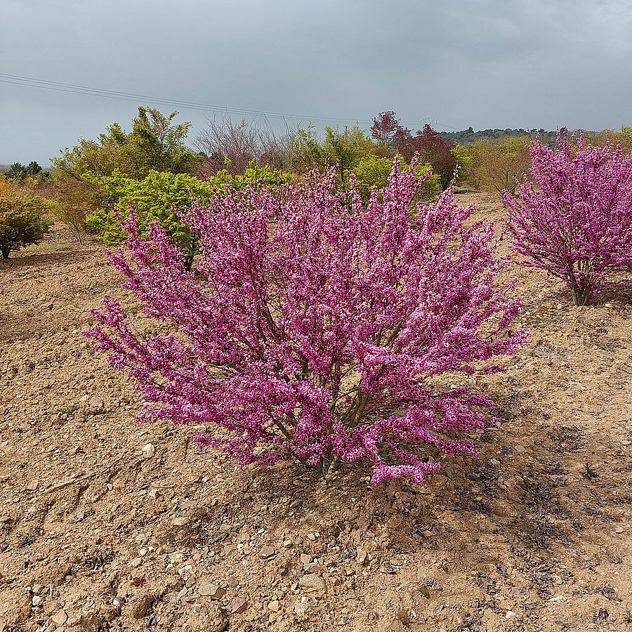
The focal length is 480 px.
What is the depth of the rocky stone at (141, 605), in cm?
270.3
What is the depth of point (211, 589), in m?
2.756
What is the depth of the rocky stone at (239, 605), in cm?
265.0
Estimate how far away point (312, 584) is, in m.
2.750
